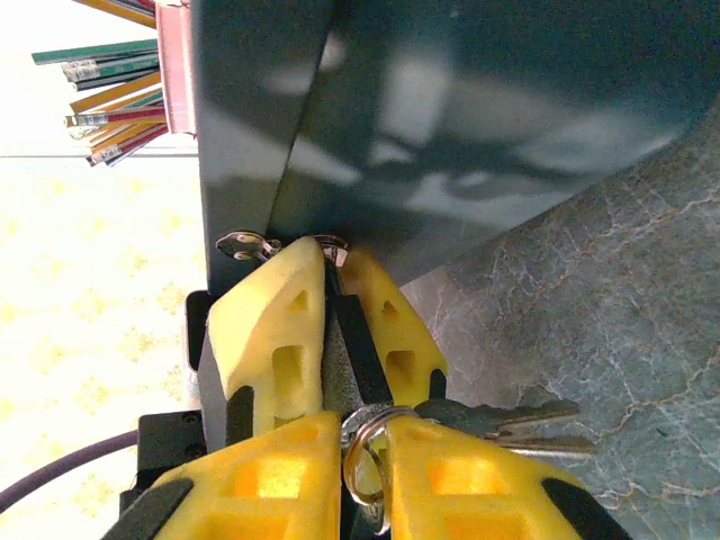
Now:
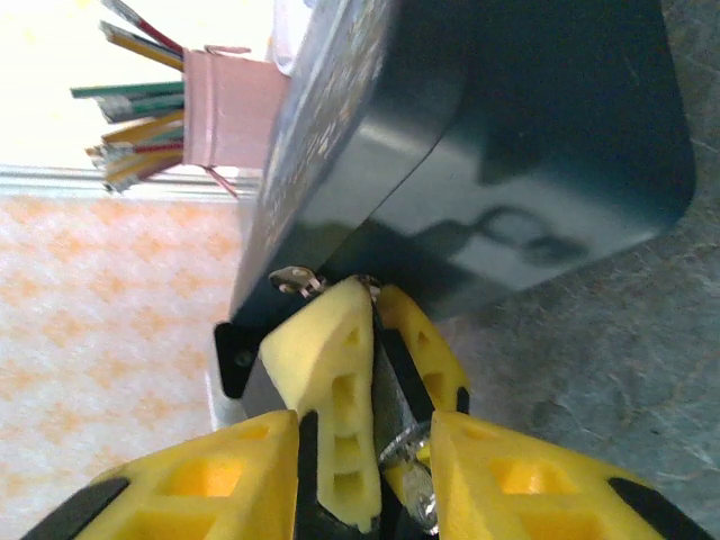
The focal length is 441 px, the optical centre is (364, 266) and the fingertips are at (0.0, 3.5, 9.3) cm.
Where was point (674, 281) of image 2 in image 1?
[688, 236]
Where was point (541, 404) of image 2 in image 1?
[530, 390]
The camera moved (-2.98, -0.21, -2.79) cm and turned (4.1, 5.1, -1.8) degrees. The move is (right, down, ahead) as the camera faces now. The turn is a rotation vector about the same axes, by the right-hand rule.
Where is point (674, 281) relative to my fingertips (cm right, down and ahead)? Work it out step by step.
Match in image 1: (688, 236)
Lens distortion: small
With the camera's turn undone = (688, 236) rotated by (-4.1, -5.1, 1.8) degrees = (631, 277)
Disparity in x = 631 - 674 = -43 px
Pixels from centre = 631 - 364 = 267 px
Depth = (focal length * move right - pixels from centre * move ahead) / disparity = (441 * (-2.98) - 267 * (-2.79)) / (-43) = (-1314.18 - (-744.93)) / (-43) = -569.25 / (-43) = 13.2 cm
Right of the camera = (x - centre x) * depth / focal length = (674 - 364) * 13.2 / 441 = 9.3 cm
Down from the camera = (y - centre y) * depth / focal length = (281 - 266) * 13.2 / 441 = 0.4 cm
Offset = (right, down, depth) - fingertips = (9.3, 0.4, 13.2) - (0.0, 3.5, 9.3) = (9.3, -3.1, 3.9) cm
Between the fingers? no
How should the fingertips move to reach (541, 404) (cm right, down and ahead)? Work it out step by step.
Match in image 1: (530, 390)
Lens distortion: small
With the camera's turn undone = (530, 390) rotated by (-4.1, -5.1, 1.8) degrees = (485, 425)
Disparity in x = 485 - 541 = -56 px
Pixels from centre = 485 - 364 = 121 px
Depth = (focal length * move right - pixels from centre * move ahead) / disparity = (441 * (-2.98) - 121 * (-2.79)) / (-56) = (-1314.18 - (-337.59)) / (-56) = -976.59 / (-56) = 17.4 cm
Right of the camera = (x - centre x) * depth / focal length = (541 - 364) * 17.4 / 441 = 7.0 cm
Down from the camera = (y - centre y) * depth / focal length = (404 - 266) * 17.4 / 441 = 5.4 cm
Offset = (right, down, depth) - fingertips = (7.0, 5.4, 17.4) - (0.0, 3.5, 9.3) = (7.0, 1.9, 8.1) cm
Between the fingers? no
